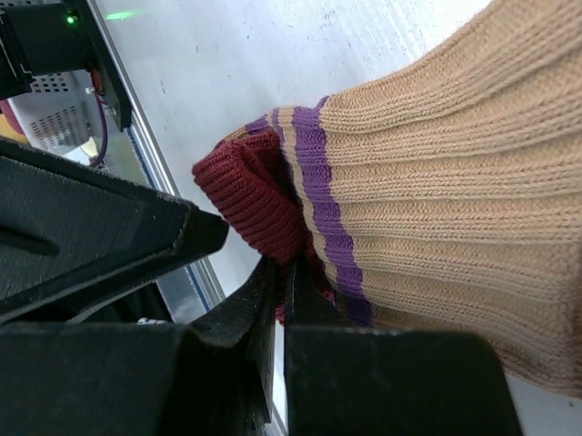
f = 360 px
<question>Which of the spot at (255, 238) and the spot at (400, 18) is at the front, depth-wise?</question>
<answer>The spot at (400, 18).</answer>
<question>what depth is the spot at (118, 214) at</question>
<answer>9.2 cm.</answer>
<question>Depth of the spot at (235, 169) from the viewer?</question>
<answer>11.7 cm.</answer>
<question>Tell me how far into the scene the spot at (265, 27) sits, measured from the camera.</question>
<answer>12.6 cm.</answer>
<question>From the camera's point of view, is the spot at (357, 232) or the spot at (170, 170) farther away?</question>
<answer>The spot at (170, 170).</answer>
